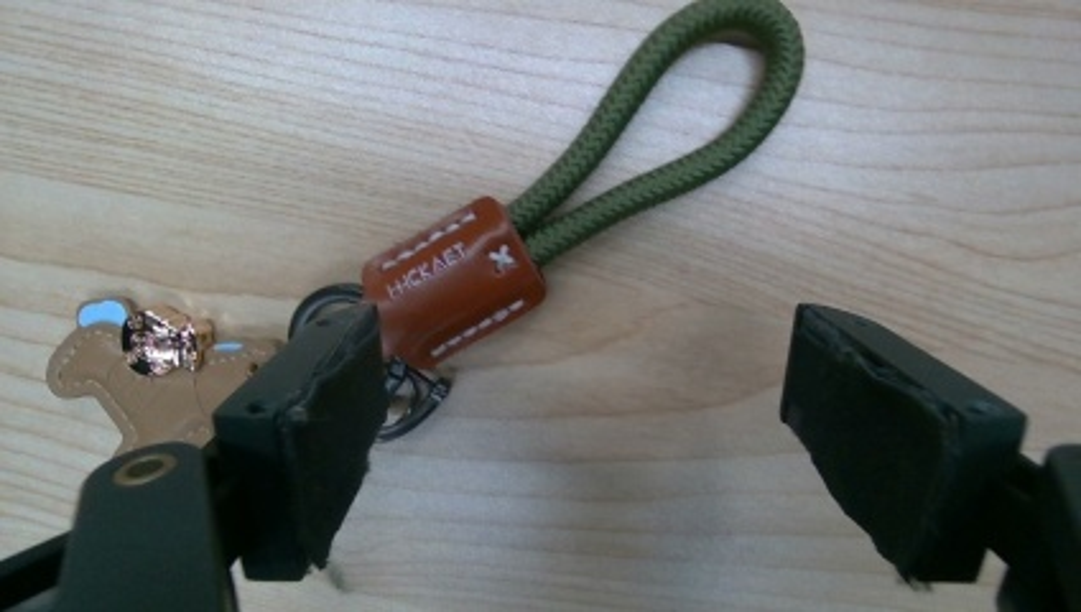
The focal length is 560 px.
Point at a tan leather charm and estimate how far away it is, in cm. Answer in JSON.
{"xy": [455, 281], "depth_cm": 11.0}
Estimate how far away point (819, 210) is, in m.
0.12
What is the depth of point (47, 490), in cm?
13.7
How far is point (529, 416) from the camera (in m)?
0.13
